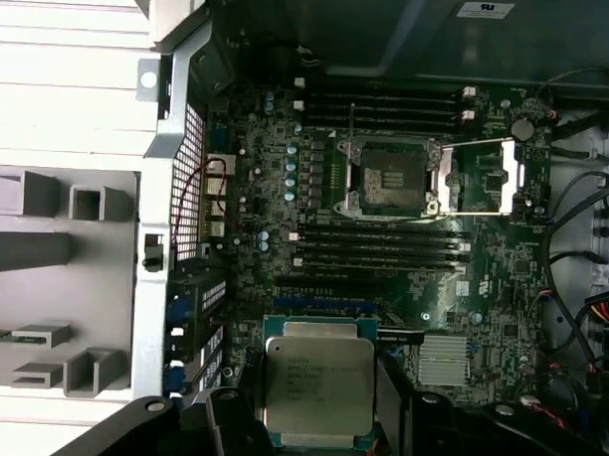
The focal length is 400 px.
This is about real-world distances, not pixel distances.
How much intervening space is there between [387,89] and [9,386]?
1.477 feet

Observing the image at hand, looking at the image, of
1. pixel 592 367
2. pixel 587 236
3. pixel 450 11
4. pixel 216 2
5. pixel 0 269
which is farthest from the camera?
pixel 587 236

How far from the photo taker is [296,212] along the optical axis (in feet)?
1.17

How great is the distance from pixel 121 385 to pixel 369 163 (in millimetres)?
309

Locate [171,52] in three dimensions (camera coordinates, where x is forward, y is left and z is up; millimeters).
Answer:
(222, 75, 100)

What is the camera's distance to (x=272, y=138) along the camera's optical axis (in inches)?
14.03

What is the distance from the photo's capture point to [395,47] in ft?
1.00

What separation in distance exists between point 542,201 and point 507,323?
115 millimetres

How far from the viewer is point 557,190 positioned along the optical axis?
37.1 centimetres

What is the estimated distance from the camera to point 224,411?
0.322 ft

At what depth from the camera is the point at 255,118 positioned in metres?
0.35

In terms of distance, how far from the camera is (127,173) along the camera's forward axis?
36.9cm

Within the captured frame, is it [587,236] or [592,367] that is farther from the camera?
[587,236]

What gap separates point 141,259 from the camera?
0.666 feet

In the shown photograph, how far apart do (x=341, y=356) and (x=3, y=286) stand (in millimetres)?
365

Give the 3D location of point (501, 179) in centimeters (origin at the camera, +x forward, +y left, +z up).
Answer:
(35.7, -17.8, 4.4)

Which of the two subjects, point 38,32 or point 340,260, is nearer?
point 340,260

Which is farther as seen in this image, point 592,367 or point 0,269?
point 592,367

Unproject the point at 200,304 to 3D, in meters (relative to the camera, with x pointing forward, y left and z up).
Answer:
(0.255, 0.068, -0.050)

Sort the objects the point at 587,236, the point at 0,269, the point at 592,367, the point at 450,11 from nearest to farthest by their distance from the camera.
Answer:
the point at 450,11 < the point at 0,269 < the point at 592,367 < the point at 587,236

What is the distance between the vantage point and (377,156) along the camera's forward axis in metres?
0.35

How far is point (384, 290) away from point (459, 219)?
0.09 m

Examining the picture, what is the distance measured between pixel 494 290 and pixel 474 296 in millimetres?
19
